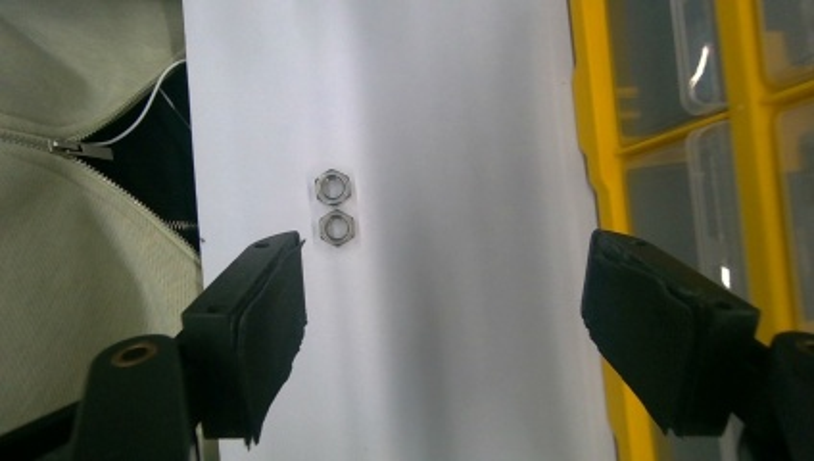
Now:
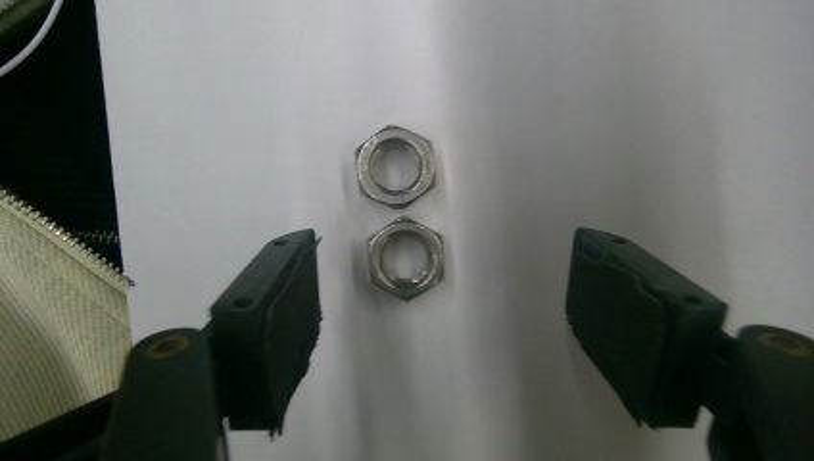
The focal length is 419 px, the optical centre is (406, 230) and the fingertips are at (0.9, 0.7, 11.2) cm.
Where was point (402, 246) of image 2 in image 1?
[334, 221]
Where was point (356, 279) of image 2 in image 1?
[314, 238]
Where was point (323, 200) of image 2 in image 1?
[299, 201]
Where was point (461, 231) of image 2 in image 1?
[363, 216]
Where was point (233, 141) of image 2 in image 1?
[257, 173]
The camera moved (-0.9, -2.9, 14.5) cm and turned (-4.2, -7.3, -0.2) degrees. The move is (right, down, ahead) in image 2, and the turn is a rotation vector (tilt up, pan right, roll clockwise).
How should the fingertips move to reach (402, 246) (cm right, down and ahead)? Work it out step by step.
In image 1: (334, 221)
Lens distortion: small
Corrected for the turn = (334, 221) rotated by (4.2, 7.3, 0.2) degrees = (388, 190)
Parallax in y = 190 − 246 = -56 px
Pixels from centre = 190 − 230 = -40 px
Depth = (focal length × move down − pixels from centre × move ahead) / parallax = (419 × (-2.9) − (-40) × 14.5) / (-56) = (-1215.1 − (-580)) / (-56) = -635.1 / (-56) = 11.3 cm
Right of the camera = (x − centre x) × depth / focal length = (402 − 406) × 11.3 / 419 = -0.1 cm
Down from the camera = (y − centre y) × depth / focal length = (246 − 230) × 11.3 / 419 = 0.4 cm
Offset = (right, down, depth) − fingertips = (-0.1, 0.4, 11.3) − (0.9, 0.7, 11.2) = (-1.0, -0.3, 0.1) cm
Is that point where the fingertips would close? yes
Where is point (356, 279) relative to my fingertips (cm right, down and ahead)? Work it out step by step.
In image 1: (314, 238)
Lens distortion: small
Corrected for the turn = (314, 238) rotated by (4.2, 7.3, 0.2) degrees = (369, 207)
Parallax in y = 207 − 279 = -72 px
Pixels from centre = 207 − 230 = -23 px
Depth = (focal length × move down − pixels from centre × move ahead) / parallax = (419 × (-2.9) − (-23) × 14.5) / (-72) = (-1215.1 − (-333.5)) / (-72) = -881.6 / (-72) = 12.2 cm
Right of the camera = (x − centre x) × depth / focal length = (356 − 406) × 12.2 / 419 = -1.5 cm
Down from the camera = (y − centre y) × depth / focal length = (279 − 230) × 12.2 / 419 = 1.4 cm
Offset = (right, down, depth) − fingertips = (-1.5, 1.4, 12.2) − (0.9, 0.7, 11.2) = (-2.4, 0.7, 1.0) cm
Is that point where the fingertips would close? maybe
